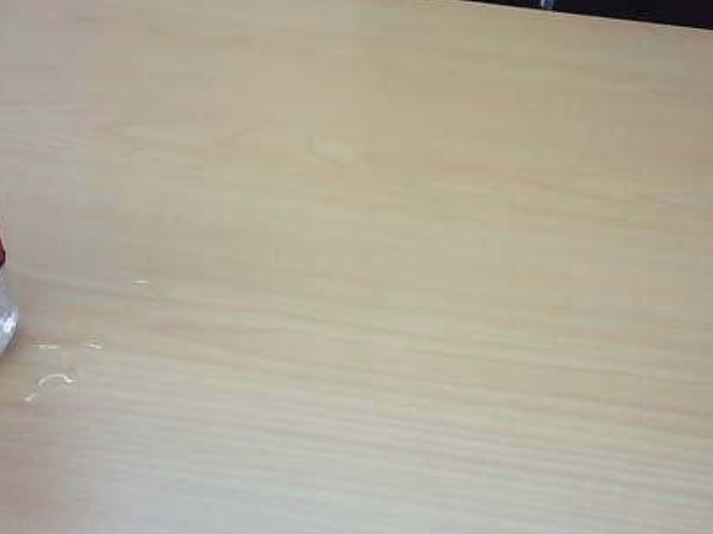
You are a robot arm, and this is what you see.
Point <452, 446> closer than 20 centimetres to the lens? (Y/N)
N
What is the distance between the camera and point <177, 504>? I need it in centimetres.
Approximately 27.8 centimetres.
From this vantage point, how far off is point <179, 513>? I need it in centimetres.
The camera is 27.4 centimetres from point <179, 513>.
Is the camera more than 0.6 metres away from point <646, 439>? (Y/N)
N
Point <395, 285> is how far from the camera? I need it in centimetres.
The camera is 39.6 centimetres from point <395, 285>.
